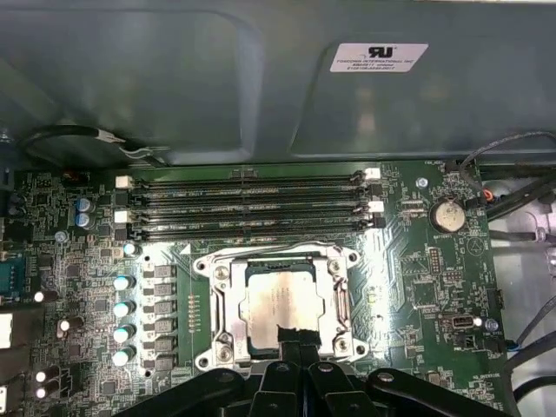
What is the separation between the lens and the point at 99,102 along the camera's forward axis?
14.6 cm

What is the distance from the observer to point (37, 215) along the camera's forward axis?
209 millimetres

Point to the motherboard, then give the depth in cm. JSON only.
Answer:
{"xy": [417, 287], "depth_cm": 22.2}

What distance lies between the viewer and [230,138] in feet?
0.628

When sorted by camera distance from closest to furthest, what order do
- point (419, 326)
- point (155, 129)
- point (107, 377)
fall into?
point (155, 129), point (107, 377), point (419, 326)

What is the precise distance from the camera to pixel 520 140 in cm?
21.4

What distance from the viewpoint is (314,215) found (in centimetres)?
22.1

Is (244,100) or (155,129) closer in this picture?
(244,100)

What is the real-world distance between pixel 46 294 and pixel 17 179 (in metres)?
0.076

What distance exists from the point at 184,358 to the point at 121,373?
37 millimetres

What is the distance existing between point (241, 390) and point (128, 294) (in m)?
0.127

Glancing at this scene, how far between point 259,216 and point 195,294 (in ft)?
0.202

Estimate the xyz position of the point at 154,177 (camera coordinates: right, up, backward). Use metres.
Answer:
(-0.078, 0.023, -0.218)

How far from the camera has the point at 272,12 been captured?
0.097 metres

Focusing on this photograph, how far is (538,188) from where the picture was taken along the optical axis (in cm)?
24.6

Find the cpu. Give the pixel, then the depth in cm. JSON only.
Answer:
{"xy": [280, 305], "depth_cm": 20.5}

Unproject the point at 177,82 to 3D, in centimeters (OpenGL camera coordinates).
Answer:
(-3.8, 5.1, -13.2)

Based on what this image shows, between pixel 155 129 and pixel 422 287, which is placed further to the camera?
pixel 422 287

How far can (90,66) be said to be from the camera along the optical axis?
4.71 inches
